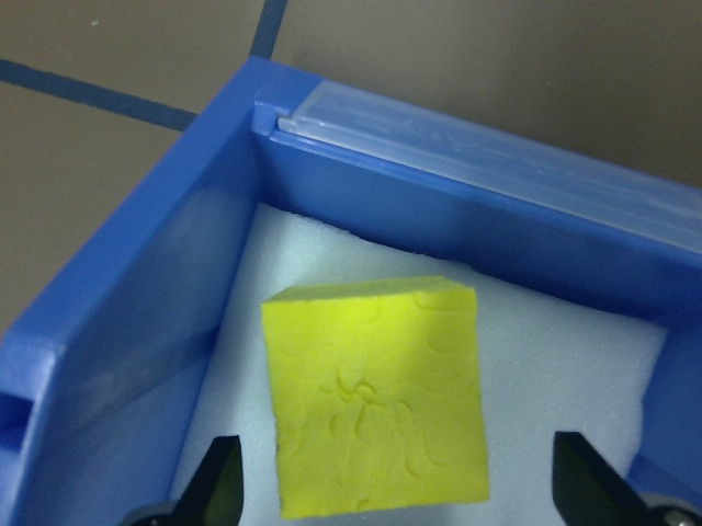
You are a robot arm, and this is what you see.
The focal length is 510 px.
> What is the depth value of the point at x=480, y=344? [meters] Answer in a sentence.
The distance from the camera to the point at x=480, y=344 is 0.190m.
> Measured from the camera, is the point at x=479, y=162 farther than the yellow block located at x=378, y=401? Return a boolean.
true
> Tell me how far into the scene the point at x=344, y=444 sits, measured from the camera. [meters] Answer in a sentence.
In camera coordinates, the point at x=344, y=444 has a depth of 0.135m.
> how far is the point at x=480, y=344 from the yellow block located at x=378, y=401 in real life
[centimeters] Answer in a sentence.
As the crow flies, the yellow block located at x=378, y=401 to the point at x=480, y=344 is 6.9cm.
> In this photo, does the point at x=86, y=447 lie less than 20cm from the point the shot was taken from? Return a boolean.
true
